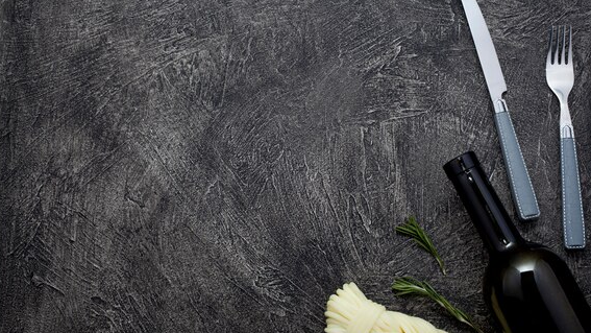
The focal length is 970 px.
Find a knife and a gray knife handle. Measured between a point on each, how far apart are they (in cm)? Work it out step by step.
Knife: at (500, 111), depth ~ 90.2 cm
Gray knife handle: at (571, 196), depth ~ 88.6 cm
Gap across the image ~ 10.1 cm
Depth gap = 90.2 - 88.6 = 1.6 cm
Straight-line distance = sqrt(gap across the image**2 + depth gap**2) = sqrt(10.1**2 + 1.6**2) = 10.2 cm
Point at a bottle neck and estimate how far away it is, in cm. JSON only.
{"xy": [483, 204], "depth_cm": 80.8}
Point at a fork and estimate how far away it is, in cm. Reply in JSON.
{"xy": [566, 131], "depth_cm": 89.7}
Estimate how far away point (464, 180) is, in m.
0.81
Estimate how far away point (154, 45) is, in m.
0.95
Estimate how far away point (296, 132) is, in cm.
92.9
